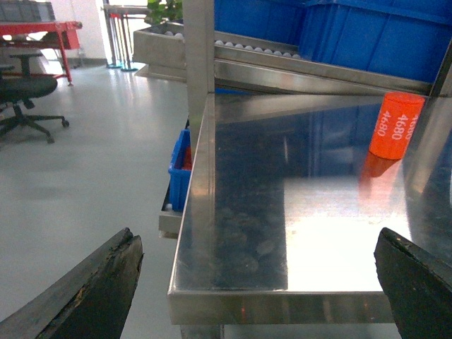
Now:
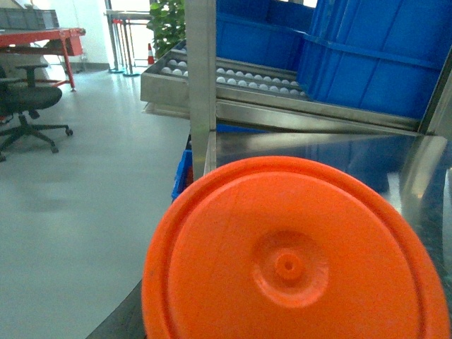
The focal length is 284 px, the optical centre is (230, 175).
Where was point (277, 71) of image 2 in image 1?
[278, 45]
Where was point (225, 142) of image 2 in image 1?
[224, 103]
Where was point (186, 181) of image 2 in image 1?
[184, 160]
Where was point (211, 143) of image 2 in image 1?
[209, 101]
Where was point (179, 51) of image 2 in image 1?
[175, 24]
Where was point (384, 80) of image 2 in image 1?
[393, 40]
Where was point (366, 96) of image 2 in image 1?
[374, 58]
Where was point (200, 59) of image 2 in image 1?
[196, 10]
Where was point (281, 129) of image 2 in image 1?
[284, 92]
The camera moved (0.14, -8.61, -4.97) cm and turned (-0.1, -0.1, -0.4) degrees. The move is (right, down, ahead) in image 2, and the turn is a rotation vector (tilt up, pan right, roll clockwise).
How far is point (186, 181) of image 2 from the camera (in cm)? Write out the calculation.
In image 1: (184, 160)
Lens distortion: small
Without the rotation = (184, 160) rotated by (0.1, 0.1, 0.4) degrees = (185, 159)
Shift in y = 159 − 181 = -22 px
Pixels from centre = 159 − 175 = -16 px
Depth = (focal length × move down − pixels from centre × move ahead) ÷ shift = (284 × (-8.61) − (-16) × (-4.97)) ÷ (-22) = (-2445.24 − 79.52) ÷ (-22) = -2524.76 ÷ (-22) = 114.8 cm
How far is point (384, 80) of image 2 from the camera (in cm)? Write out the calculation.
In image 1: (393, 40)
Lens distortion: small
Without the rotation = (393, 40) rotated by (0.1, 0.1, 0.4) degrees = (395, 40)
Shift in y = 40 − 80 = -40 px
Pixels from centre = 40 − 175 = -135 px
Depth = (focal length × move down − pixels from centre × move ahead) ÷ shift = (284 × (-8.61) − (-135) × (-4.97)) ÷ (-40) = (-2445.24 − 670.95) ÷ (-40) = -3116.19 ÷ (-40) = 77.9 cm
